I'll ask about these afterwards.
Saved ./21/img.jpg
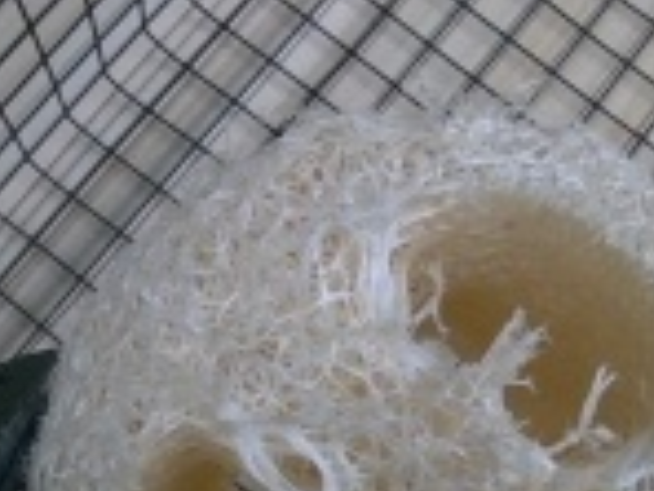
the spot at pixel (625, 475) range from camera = 0.068m.
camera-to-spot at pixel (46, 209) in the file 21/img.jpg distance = 0.210m.
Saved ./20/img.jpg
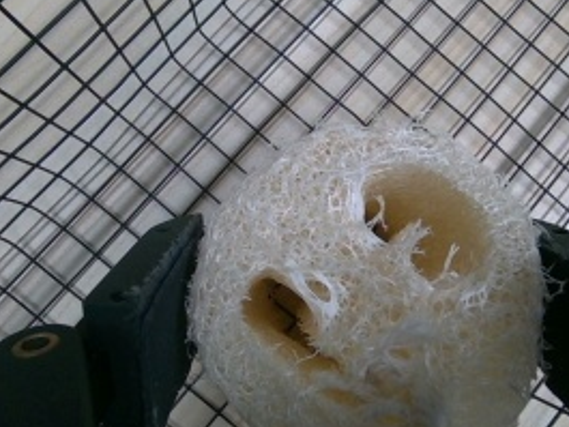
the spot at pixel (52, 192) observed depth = 0.157m.
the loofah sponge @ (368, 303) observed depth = 0.071m.
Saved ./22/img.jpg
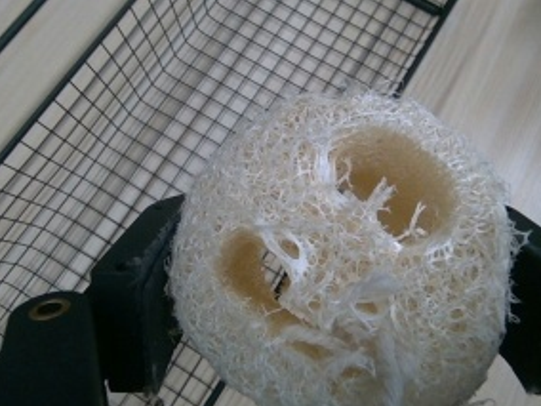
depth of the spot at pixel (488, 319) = 0.066m.
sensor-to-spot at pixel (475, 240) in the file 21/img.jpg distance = 0.079m.
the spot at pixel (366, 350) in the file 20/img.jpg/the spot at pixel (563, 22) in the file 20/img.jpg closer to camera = The spot at pixel (366, 350) in the file 20/img.jpg.
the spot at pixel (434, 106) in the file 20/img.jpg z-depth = 0.165m.
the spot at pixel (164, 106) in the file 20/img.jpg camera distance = 0.161m.
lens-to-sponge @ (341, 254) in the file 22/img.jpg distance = 0.068m.
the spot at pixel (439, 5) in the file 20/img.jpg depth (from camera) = 0.168m.
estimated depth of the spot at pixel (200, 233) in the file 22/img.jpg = 0.074m.
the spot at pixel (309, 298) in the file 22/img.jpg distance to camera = 0.067m.
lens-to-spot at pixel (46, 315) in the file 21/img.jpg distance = 0.204m.
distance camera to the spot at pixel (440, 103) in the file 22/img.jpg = 0.287m.
